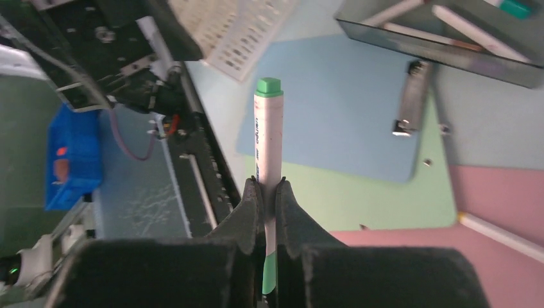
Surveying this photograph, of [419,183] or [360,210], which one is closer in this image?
[419,183]

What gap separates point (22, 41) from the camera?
223mm

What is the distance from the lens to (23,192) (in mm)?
1442

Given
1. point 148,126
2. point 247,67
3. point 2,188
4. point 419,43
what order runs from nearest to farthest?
point 419,43
point 247,67
point 148,126
point 2,188

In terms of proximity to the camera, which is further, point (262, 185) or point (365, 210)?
point (365, 210)

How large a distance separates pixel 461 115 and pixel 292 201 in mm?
302

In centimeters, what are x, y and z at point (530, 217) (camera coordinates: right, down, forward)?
(25.0, 6.2, 26.7)

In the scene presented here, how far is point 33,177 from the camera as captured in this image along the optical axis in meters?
1.471

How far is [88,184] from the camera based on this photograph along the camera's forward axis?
80.8cm

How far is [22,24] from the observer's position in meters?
0.222

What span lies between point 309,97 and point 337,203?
173 millimetres

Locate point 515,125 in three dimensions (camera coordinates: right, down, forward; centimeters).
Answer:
(25.4, -3.0, 28.8)

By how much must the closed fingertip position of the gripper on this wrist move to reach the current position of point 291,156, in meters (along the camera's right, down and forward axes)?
(0.029, -0.013, 0.289)

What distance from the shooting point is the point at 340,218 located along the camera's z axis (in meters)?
0.370

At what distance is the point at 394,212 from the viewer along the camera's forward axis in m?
0.328

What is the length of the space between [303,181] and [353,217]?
0.091m

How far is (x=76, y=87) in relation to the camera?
0.252 m

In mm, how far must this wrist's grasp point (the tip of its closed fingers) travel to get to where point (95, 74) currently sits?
237

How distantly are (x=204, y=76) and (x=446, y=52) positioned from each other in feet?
1.589

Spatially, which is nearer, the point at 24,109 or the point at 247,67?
the point at 247,67

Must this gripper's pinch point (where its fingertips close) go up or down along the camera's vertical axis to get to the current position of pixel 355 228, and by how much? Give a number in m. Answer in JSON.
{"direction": "down", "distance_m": 0.078}

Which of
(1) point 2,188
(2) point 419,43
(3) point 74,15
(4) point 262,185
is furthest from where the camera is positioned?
(1) point 2,188

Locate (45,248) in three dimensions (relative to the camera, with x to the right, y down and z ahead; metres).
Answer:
(-0.754, 0.312, 0.903)

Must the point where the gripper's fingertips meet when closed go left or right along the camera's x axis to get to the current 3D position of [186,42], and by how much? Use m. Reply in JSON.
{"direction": "left", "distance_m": 0.083}

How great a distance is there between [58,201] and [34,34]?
780 millimetres

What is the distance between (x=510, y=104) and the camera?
29.4cm
